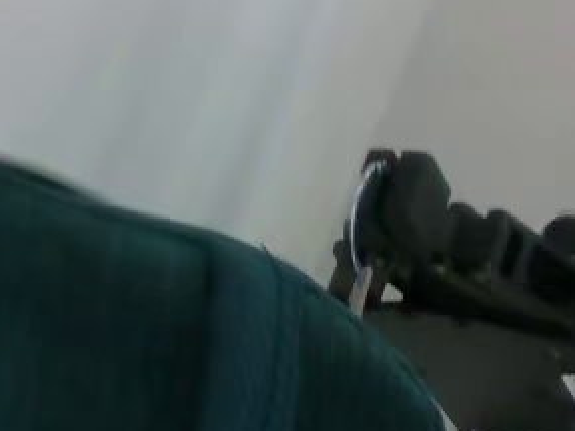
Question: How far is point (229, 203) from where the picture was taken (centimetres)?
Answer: 121.9 centimetres.

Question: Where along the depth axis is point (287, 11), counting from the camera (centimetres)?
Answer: 116.4 centimetres.

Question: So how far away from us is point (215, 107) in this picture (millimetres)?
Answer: 1096 millimetres.

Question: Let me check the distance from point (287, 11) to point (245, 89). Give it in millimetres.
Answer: 85 millimetres.

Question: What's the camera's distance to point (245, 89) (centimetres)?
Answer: 114.3 centimetres.

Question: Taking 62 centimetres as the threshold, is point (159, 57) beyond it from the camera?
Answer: Yes.

